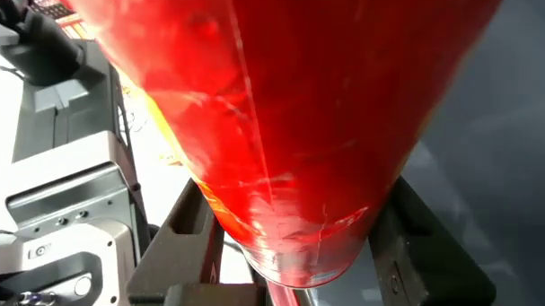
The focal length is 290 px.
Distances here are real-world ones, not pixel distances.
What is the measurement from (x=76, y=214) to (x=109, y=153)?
0.083 metres

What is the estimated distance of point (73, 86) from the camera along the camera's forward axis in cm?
41.9

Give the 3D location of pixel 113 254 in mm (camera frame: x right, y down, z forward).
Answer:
(-170, 108, 313)

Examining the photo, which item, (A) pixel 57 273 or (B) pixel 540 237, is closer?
(B) pixel 540 237

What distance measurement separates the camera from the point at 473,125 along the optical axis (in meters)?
0.239

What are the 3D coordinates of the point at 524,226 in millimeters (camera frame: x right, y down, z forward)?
(173, 50, 200)

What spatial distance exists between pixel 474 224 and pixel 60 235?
1.331 ft

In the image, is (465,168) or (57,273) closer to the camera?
(465,168)

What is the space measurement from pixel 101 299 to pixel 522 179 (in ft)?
1.263

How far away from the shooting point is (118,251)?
31.7 centimetres

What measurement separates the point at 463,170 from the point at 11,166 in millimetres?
499

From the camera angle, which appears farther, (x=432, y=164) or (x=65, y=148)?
(x=65, y=148)

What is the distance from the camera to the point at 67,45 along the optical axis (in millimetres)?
409

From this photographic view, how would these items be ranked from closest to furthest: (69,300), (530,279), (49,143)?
(530,279)
(69,300)
(49,143)

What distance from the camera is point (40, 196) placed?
0.354 metres

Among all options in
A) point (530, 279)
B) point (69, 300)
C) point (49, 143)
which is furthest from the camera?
point (49, 143)

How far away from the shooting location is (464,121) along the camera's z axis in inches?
9.52

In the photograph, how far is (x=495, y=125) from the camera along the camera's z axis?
236mm

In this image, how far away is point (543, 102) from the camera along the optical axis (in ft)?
0.779

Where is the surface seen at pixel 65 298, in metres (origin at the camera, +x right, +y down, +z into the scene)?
(-0.217, 0.153, 0.307)

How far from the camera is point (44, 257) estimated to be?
0.319 m

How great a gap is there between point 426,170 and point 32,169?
43.7 cm

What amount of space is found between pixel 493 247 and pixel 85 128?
1.483 ft
